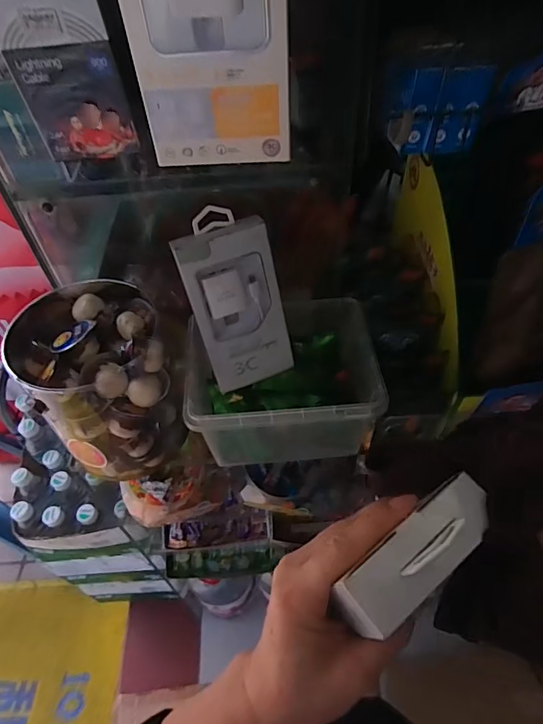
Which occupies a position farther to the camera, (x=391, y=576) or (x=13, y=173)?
(x=13, y=173)

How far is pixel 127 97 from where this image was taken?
1.010ft

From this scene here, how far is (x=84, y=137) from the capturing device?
1.078 ft

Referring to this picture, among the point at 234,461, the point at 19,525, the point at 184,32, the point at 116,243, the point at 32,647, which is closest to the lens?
the point at 184,32

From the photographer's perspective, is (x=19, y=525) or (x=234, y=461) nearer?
(x=234, y=461)

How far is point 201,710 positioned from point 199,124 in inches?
14.64

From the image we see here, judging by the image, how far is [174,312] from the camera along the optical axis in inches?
22.53

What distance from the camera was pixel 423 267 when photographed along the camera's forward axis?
1.788ft

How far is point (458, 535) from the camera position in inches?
8.99

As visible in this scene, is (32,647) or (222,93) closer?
(222,93)

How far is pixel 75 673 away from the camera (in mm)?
1373

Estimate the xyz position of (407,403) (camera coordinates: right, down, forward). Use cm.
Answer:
(14.5, 4.4, 49.2)

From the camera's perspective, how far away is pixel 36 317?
0.495 metres

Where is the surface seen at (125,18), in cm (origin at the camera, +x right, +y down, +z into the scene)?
(-8.7, -20.6, 27.6)

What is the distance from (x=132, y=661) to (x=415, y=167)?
4.324 feet

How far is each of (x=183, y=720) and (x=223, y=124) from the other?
37.8 cm

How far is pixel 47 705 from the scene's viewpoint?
51.47 inches

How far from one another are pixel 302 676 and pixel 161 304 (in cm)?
42.4

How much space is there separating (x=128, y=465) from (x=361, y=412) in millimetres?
267

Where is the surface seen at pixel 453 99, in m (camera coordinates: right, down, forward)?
(0.152, -0.219, 0.386)

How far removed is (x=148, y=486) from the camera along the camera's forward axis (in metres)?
0.587

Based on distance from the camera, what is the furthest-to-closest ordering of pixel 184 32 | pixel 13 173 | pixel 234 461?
1. pixel 234 461
2. pixel 13 173
3. pixel 184 32

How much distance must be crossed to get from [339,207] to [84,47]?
18.89 inches
